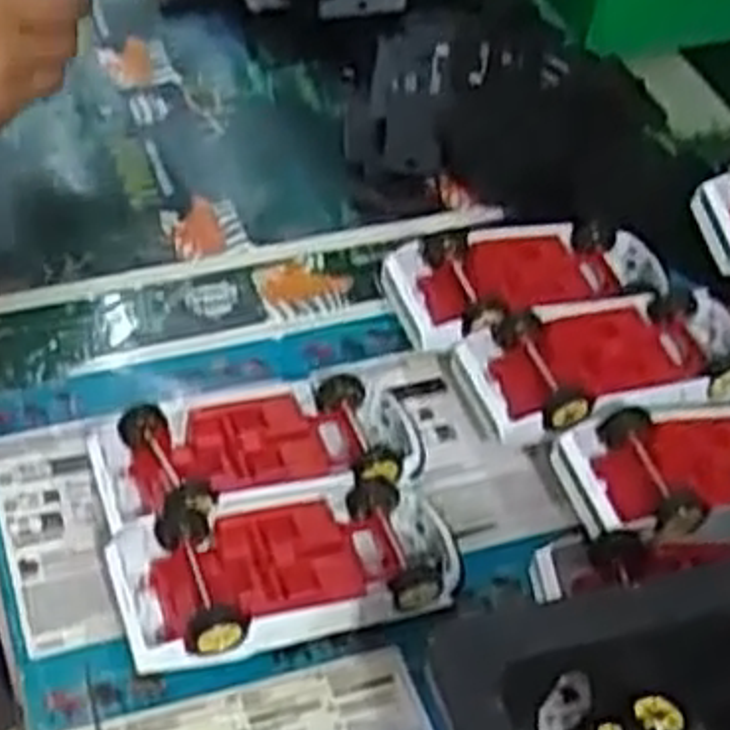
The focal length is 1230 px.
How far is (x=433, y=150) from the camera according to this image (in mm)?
642

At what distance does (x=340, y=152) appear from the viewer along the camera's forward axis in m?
0.655

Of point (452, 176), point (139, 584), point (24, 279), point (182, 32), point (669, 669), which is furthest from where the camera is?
point (182, 32)

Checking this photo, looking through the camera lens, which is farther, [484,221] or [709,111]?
[709,111]

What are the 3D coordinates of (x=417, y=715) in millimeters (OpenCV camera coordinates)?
(19, 128, 445)

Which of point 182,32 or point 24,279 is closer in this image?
point 24,279

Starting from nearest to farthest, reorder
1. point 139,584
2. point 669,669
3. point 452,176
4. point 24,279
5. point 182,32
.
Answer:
point 669,669 → point 139,584 → point 24,279 → point 452,176 → point 182,32

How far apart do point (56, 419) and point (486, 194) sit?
25.4 cm

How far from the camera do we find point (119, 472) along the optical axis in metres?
0.485

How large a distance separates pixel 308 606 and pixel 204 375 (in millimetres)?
153

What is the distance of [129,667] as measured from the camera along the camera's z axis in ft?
1.443

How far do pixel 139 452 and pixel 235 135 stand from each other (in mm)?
240

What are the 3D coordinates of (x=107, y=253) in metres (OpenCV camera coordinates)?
(-0.126, -0.055, 0.600)

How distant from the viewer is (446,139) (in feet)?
2.115

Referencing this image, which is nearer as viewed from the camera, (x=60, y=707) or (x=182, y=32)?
(x=60, y=707)

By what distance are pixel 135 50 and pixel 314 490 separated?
0.349m

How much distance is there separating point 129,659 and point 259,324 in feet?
0.608

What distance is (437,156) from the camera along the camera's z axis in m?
0.642

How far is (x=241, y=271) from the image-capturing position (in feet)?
1.957

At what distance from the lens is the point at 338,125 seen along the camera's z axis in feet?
2.200

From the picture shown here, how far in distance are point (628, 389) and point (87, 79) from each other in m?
0.353

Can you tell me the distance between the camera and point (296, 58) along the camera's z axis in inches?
27.55

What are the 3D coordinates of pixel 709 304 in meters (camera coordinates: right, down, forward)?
(0.156, -0.027, 0.582)
